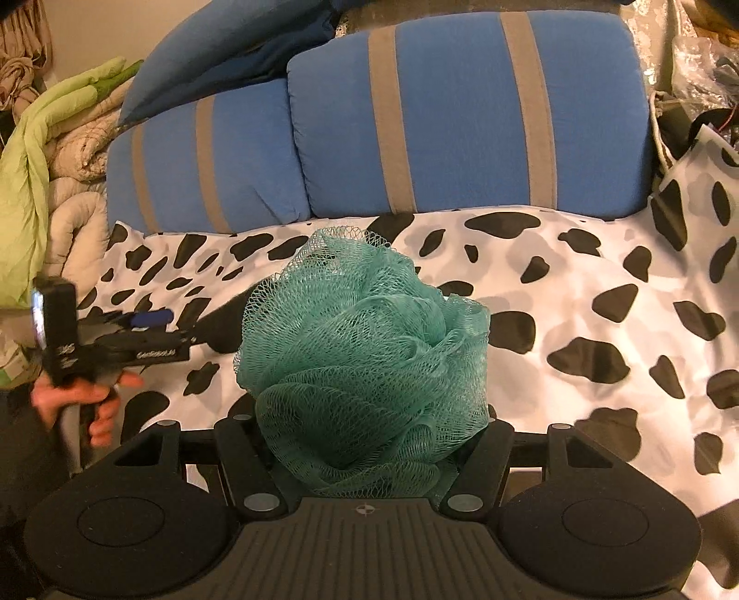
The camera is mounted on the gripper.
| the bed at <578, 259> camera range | 35cm |
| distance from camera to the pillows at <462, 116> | 42cm |
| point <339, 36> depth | 47cm |
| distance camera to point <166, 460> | 6cm |
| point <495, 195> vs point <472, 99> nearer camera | Point <472, 99> |
